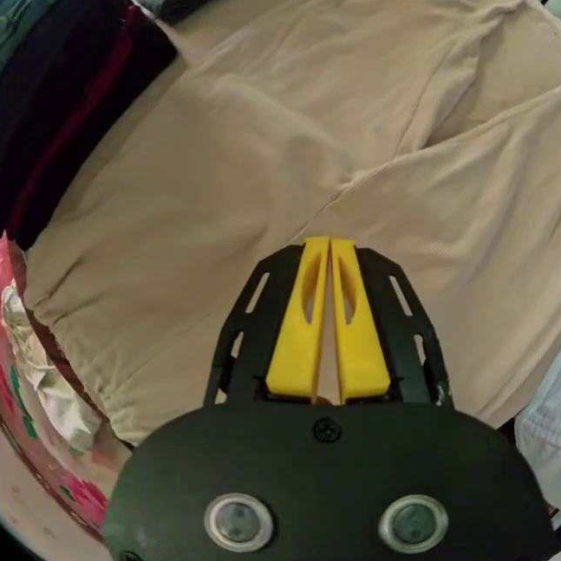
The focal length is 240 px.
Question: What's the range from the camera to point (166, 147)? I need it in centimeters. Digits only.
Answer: 21.8

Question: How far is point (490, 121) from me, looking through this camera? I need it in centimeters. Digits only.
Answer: 15.7

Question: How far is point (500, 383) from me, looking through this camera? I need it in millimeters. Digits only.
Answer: 182

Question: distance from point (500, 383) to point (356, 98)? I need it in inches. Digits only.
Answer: 13.4

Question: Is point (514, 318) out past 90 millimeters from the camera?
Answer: Yes

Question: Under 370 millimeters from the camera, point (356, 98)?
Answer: Yes

